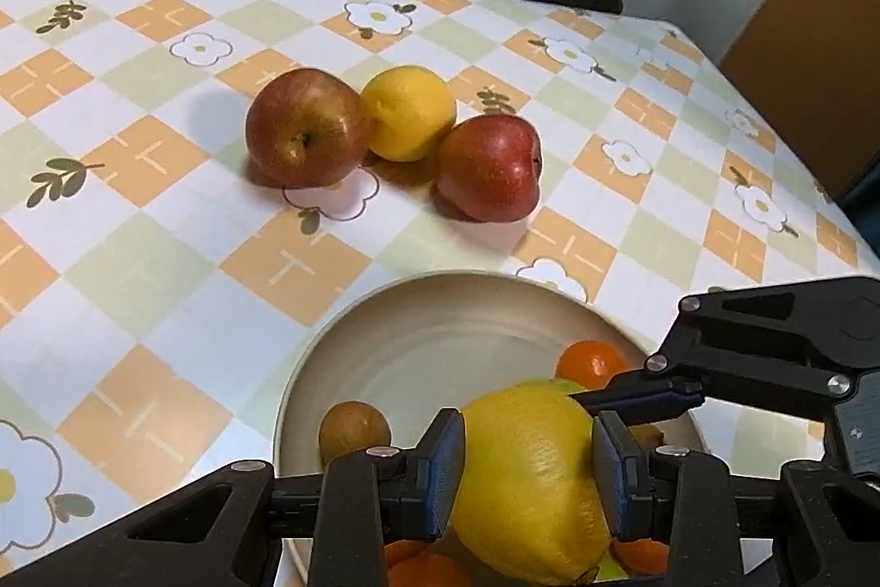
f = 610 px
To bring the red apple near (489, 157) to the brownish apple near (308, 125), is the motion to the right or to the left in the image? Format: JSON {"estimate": "left"}
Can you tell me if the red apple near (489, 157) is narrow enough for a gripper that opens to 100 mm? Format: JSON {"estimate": true}
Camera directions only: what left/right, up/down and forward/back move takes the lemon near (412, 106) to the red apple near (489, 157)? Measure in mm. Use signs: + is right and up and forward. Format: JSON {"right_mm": 43, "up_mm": -31, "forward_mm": -7}
